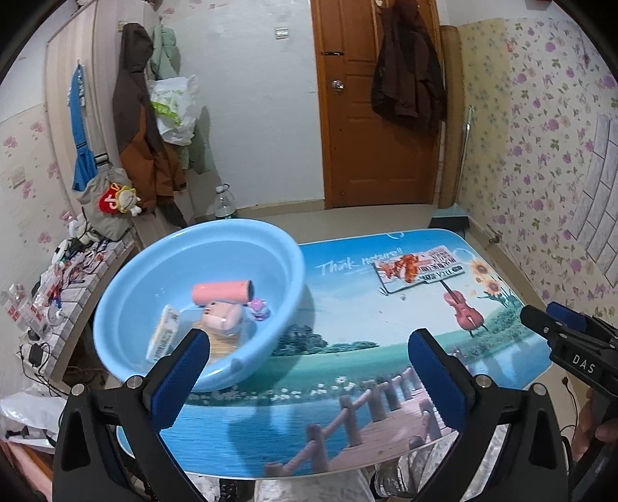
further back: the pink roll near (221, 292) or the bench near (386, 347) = the pink roll
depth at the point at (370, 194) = 1697 millimetres
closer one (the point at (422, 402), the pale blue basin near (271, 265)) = the point at (422, 402)
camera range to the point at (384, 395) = 206 millimetres
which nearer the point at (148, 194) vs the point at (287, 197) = the point at (148, 194)
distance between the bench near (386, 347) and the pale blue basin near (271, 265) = 173 millimetres
